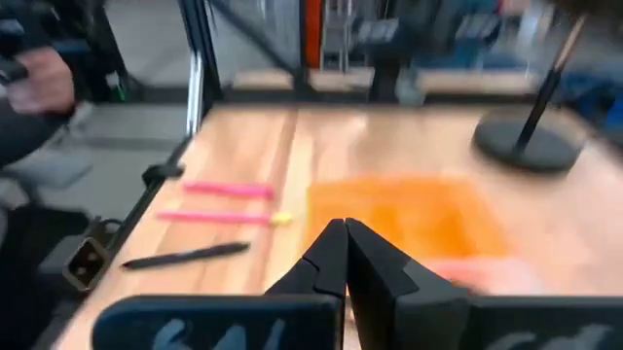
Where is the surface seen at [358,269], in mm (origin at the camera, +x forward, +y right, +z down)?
(82, 12, 24)

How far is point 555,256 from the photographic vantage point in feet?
1.19

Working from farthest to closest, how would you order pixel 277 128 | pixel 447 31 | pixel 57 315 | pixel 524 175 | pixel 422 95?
1. pixel 422 95
2. pixel 277 128
3. pixel 524 175
4. pixel 447 31
5. pixel 57 315

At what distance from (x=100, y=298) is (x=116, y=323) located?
0.37 m

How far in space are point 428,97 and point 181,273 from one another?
22.45 inches

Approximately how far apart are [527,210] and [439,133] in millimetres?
206

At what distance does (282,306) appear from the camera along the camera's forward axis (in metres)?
0.03

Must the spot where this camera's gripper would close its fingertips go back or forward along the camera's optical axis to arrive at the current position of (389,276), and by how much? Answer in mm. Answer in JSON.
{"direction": "back", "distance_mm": 44}

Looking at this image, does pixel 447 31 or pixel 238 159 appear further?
pixel 238 159

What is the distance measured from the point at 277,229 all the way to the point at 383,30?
294mm

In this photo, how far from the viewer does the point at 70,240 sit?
31.5 cm

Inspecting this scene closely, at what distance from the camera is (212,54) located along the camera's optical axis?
608 mm

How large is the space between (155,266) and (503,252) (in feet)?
1.26

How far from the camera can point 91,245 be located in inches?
12.91

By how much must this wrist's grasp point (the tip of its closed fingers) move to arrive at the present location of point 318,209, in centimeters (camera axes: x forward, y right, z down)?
(30.8, -0.2, 2.5)

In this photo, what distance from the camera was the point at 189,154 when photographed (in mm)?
529

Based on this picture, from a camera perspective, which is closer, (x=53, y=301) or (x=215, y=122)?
(x=53, y=301)

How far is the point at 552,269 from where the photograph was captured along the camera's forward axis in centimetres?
34.8

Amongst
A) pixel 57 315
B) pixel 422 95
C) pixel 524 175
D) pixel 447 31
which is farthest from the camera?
pixel 422 95

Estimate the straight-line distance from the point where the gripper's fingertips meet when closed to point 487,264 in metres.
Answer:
0.28

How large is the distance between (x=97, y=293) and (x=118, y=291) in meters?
0.02

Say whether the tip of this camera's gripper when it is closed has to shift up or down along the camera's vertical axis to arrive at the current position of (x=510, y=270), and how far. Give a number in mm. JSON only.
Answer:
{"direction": "down", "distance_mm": 75}

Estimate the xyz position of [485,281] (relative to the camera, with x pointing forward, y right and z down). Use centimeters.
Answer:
(32.5, 18.0, 11.0)

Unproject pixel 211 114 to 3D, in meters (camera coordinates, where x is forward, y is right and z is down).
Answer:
(0.634, -0.204, -0.126)

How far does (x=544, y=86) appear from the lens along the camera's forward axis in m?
0.46

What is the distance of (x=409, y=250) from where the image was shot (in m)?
0.37

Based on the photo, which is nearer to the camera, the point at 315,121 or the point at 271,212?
the point at 271,212
